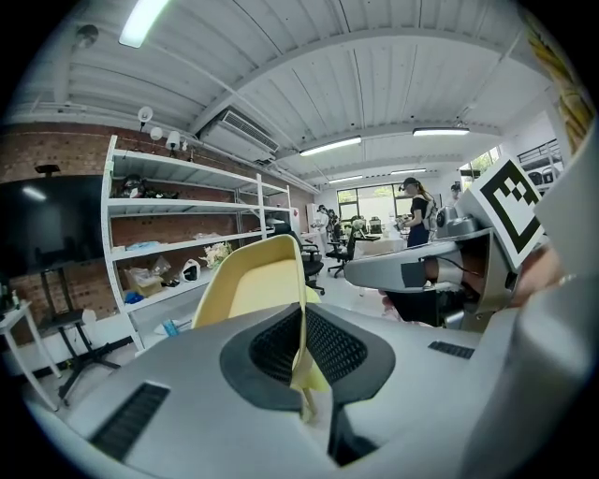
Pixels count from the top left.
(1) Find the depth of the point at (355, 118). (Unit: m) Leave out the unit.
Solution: 2.096
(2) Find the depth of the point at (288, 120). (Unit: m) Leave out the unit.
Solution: 2.105
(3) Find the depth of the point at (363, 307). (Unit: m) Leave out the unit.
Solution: 1.646
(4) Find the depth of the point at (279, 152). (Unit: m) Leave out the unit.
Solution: 3.208
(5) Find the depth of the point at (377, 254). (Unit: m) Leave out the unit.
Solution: 1.712
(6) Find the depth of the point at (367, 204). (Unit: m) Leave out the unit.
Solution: 5.624
